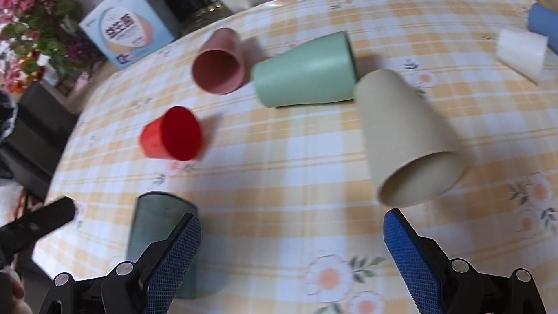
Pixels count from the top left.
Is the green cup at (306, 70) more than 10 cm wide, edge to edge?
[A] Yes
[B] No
B
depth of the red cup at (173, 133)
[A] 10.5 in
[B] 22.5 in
A
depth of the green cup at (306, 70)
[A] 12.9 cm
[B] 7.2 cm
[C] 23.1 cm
C
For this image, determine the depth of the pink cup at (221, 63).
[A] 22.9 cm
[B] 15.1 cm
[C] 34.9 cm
C
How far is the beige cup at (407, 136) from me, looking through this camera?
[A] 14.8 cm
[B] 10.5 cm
A
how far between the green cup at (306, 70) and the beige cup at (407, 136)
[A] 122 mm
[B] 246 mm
A
